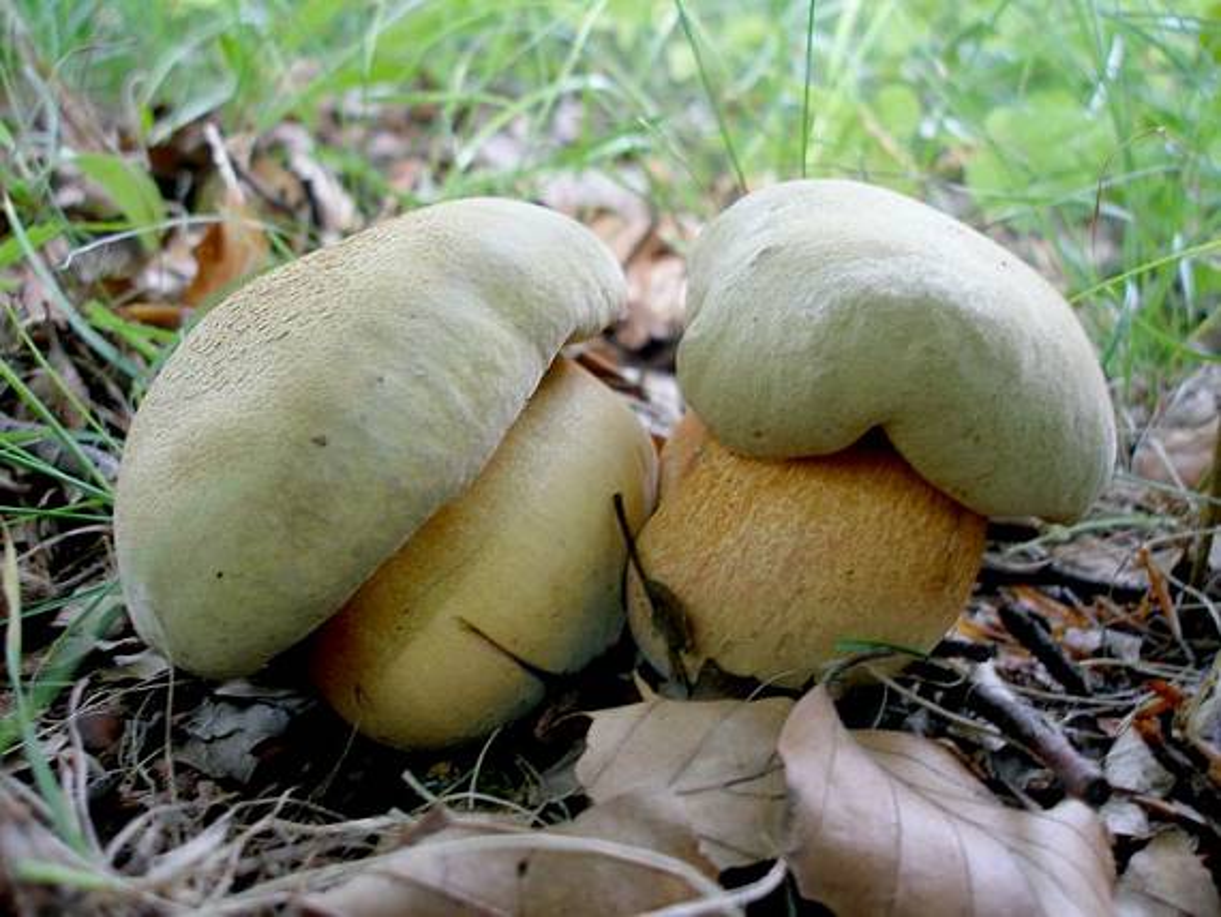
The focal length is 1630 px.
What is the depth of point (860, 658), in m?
0.27
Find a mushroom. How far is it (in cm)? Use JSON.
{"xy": [395, 474], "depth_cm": 24.2}
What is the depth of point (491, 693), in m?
0.28
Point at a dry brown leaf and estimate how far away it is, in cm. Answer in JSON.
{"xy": [697, 768], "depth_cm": 25.4}
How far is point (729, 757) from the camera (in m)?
0.26
